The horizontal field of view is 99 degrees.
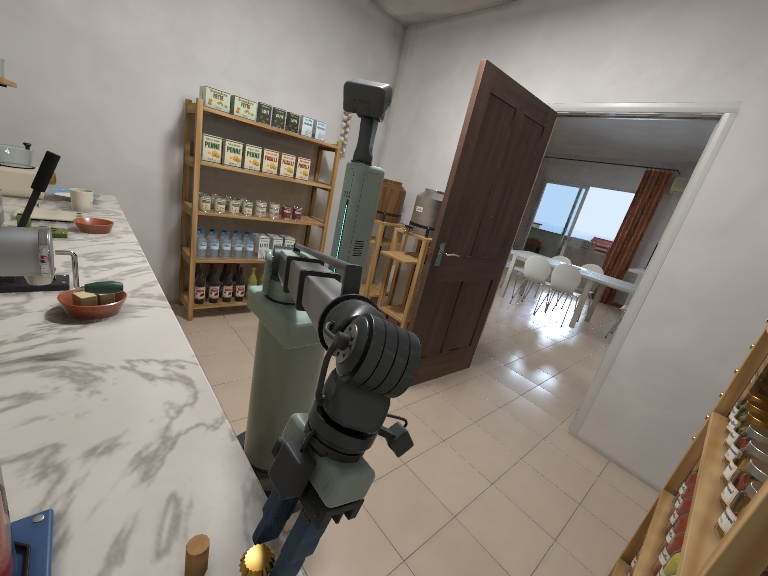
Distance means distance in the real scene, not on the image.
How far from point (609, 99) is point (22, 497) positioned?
9.288 ft

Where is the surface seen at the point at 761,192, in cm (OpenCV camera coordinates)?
(182.7, -46.2, 159.5)

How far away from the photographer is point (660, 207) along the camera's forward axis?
242.49 inches

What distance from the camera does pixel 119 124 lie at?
214.9 cm

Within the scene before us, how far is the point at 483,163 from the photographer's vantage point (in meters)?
1.987

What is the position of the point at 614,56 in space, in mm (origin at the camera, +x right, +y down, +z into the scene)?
(1398, -1404, 1999)

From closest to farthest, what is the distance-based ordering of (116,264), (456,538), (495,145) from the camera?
1. (116,264)
2. (456,538)
3. (495,145)

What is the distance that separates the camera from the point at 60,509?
0.410m

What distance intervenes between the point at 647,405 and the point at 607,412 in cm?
22.6

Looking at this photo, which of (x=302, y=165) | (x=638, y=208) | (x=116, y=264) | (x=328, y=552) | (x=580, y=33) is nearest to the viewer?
(x=116, y=264)

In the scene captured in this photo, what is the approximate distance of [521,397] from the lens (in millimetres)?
2602

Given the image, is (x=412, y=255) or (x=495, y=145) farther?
(x=412, y=255)

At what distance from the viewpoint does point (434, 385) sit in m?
2.487

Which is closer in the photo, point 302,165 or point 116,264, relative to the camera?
point 116,264

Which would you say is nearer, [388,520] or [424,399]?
[388,520]

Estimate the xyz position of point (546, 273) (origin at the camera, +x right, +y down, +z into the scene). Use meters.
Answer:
(2.335, -0.208, 4.734)

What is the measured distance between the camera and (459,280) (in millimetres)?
2269

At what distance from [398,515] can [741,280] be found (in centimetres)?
203.0

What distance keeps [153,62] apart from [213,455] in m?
2.669

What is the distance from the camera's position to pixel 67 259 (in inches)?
42.67

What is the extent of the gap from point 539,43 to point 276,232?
255.2cm

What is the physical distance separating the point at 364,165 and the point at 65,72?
221.0cm

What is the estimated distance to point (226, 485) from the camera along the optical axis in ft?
1.593
